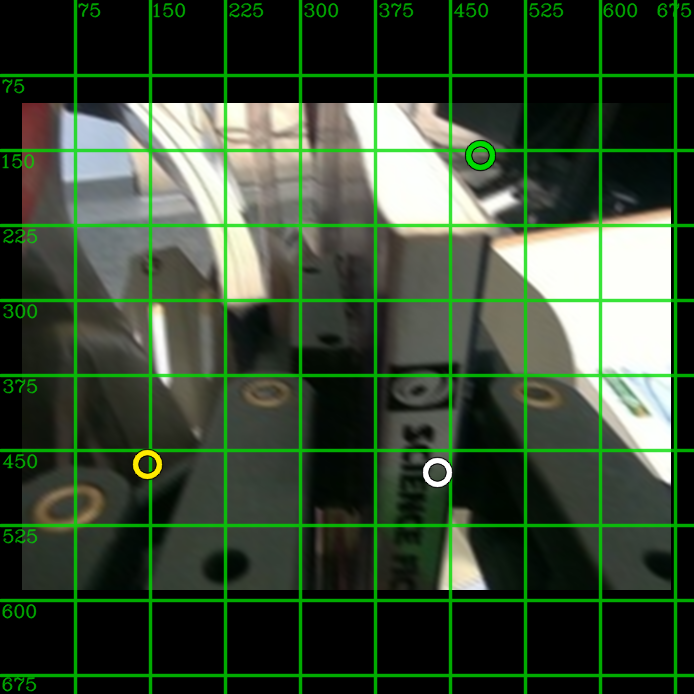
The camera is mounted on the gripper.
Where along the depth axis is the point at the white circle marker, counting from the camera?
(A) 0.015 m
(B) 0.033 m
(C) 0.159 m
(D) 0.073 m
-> (D) 0.073 m
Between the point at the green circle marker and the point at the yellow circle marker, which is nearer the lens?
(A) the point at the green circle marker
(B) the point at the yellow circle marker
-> (B) the point at the yellow circle marker
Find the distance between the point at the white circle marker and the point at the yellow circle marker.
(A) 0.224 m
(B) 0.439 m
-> (A) 0.224 m
